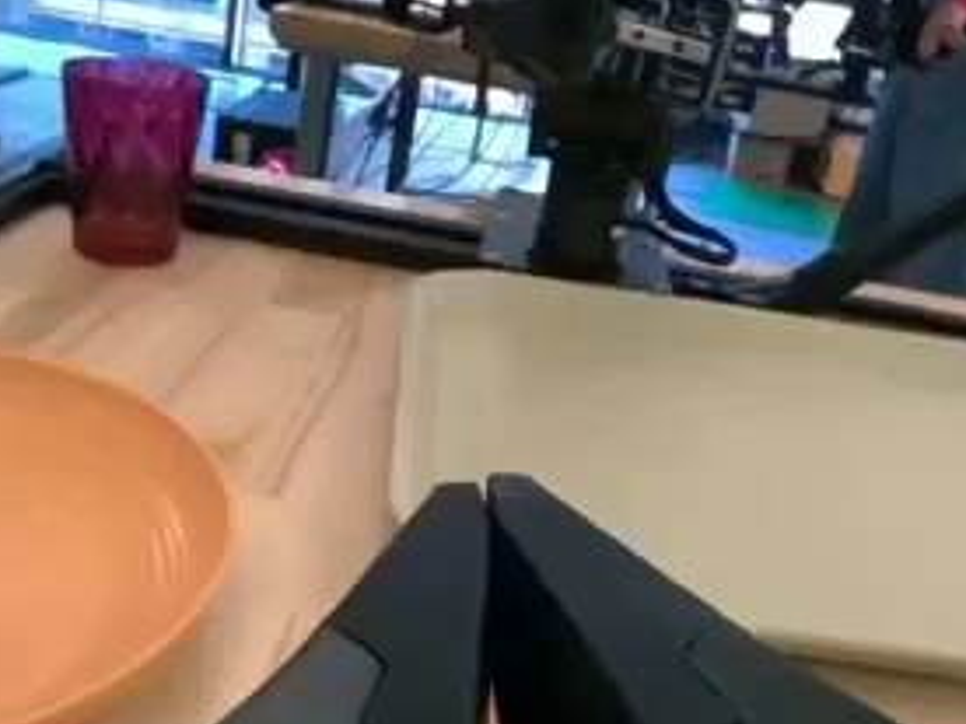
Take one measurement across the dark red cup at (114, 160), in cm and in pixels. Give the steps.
True span: about 7.2 cm
Endpoints: (68, 160), (190, 160)
Span in pixels = 190 - 68 = 122 px
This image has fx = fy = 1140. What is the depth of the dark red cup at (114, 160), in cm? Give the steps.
Distance = focal length * true span / span in pixels = 1140 * 7.2 / 122 = 67.3 cm
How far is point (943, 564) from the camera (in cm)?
48.4
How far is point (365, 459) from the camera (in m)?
0.502
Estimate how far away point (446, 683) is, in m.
0.066
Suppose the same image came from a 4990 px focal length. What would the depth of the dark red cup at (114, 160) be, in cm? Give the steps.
Distance = focal length * true span / span in pixels = 4990 * 7.2 / 122 = 294.5 cm
